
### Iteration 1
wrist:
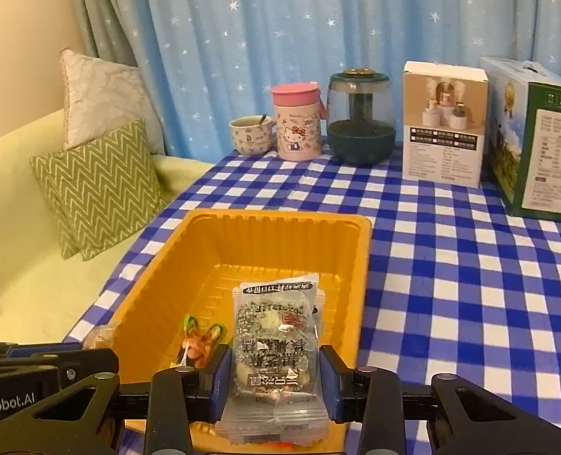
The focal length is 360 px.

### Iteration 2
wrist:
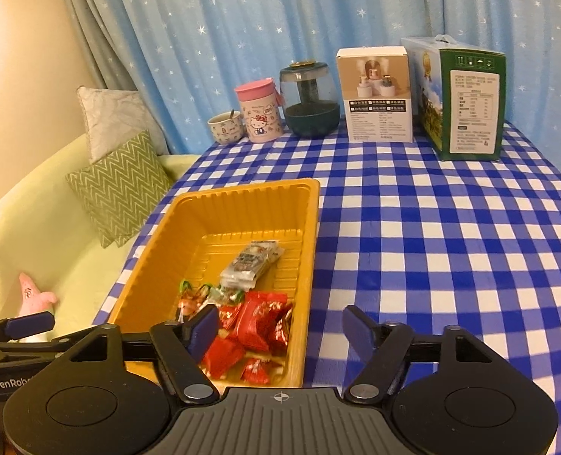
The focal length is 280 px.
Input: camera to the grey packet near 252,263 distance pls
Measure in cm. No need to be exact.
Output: 32 cm
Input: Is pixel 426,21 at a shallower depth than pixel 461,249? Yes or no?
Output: no
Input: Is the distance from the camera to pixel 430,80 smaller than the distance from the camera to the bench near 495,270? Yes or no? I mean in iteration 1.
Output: no
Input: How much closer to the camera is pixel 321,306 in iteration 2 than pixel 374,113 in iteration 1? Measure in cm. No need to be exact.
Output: 31 cm
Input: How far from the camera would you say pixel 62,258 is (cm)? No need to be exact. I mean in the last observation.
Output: 99 cm
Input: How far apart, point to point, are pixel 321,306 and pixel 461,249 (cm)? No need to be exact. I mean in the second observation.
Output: 19 cm
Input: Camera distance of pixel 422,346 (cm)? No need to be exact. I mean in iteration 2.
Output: 8 cm
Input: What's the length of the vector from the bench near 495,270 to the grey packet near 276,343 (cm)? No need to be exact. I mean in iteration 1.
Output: 35 cm
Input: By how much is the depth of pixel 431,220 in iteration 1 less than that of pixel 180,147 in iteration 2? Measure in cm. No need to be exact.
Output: 84 cm
